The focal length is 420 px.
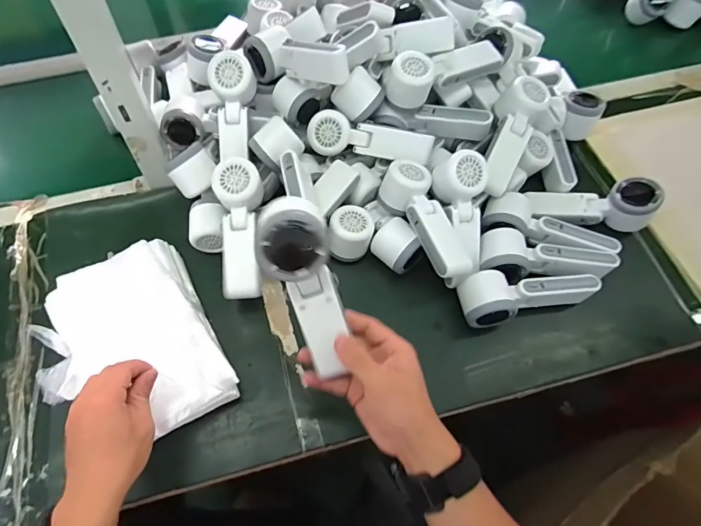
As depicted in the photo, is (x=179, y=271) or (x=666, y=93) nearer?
(x=179, y=271)

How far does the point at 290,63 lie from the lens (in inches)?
21.64

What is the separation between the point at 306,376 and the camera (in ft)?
1.28

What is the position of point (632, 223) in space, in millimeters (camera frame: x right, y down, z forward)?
(371, -50, 609)

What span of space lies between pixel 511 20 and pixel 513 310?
0.56 metres

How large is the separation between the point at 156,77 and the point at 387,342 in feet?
2.03

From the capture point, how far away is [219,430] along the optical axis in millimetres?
451

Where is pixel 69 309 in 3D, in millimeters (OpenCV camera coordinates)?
(-332, 55, 459)

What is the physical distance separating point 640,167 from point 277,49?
565 mm

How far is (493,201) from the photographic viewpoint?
0.59m

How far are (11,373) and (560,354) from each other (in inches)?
26.38

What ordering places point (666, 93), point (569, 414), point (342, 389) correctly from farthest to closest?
1. point (569, 414)
2. point (666, 93)
3. point (342, 389)

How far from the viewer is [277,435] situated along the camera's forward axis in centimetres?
45.4

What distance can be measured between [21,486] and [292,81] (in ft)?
1.90

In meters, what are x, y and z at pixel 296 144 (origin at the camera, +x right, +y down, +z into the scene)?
(-0.074, -0.153, 0.552)

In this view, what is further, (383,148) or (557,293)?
(383,148)

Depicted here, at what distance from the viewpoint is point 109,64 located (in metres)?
0.44

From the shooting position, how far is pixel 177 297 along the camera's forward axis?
0.48m

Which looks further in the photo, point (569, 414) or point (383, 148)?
point (569, 414)

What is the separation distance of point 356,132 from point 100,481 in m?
0.49

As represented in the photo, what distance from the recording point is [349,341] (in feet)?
1.20

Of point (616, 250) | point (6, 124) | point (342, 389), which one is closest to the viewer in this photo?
point (342, 389)

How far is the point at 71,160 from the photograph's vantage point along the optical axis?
6.706 feet
